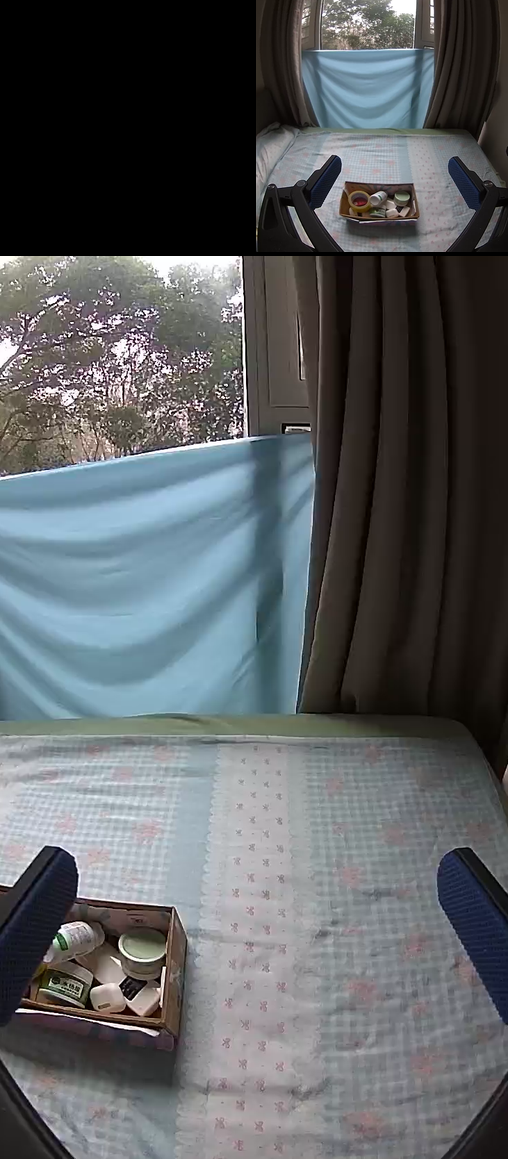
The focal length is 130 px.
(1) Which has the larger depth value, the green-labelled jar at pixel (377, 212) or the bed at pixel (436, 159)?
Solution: The bed, I'd say.
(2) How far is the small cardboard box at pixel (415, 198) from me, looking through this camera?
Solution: Around 46.3 cm.
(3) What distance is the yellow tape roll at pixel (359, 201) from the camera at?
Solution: The depth is 50.0 cm.
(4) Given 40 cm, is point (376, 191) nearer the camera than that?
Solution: No
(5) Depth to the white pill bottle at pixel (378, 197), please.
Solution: Depth: 45.2 cm.
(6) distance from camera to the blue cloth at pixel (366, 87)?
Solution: About 100.6 cm from the camera.
